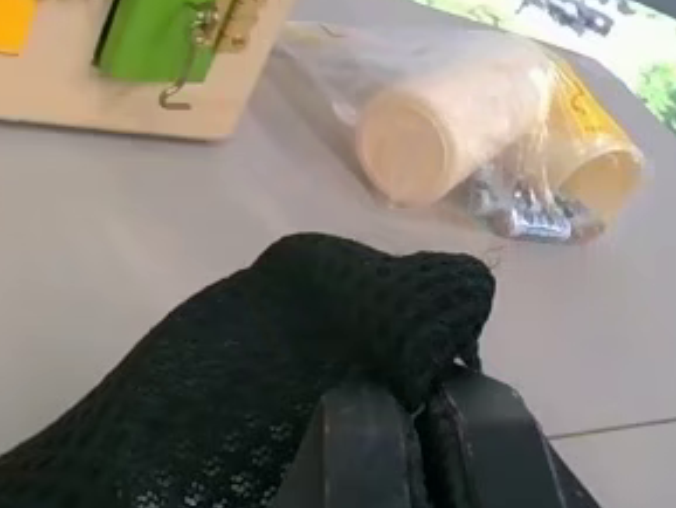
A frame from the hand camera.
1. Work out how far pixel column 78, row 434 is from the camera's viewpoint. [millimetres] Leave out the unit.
116
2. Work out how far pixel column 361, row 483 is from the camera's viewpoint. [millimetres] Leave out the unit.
70
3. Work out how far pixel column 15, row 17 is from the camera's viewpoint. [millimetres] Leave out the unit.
287
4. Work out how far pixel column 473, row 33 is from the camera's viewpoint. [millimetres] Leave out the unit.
442
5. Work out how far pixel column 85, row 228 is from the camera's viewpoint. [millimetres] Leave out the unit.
302
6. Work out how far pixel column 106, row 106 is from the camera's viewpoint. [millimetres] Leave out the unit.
331
